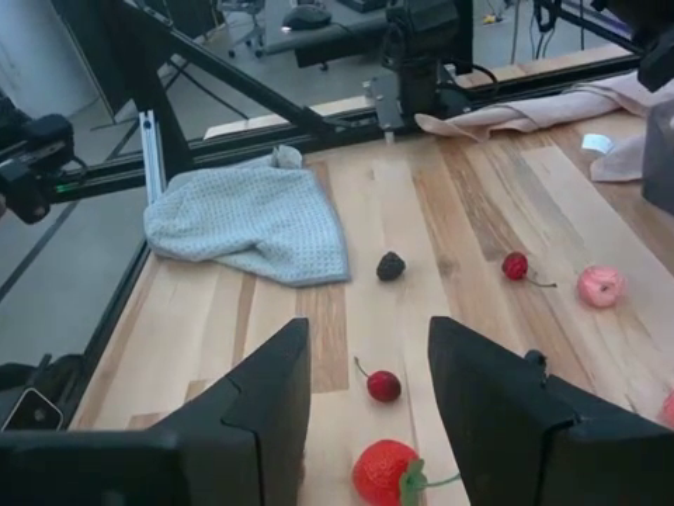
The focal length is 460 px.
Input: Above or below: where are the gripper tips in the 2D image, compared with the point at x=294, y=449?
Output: Above
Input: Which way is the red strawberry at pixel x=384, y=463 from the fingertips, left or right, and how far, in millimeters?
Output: Right: 21 millimeters
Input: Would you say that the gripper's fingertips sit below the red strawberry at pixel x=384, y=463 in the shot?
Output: No
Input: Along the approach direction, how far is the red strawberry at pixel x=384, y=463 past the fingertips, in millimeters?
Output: 104 millimeters
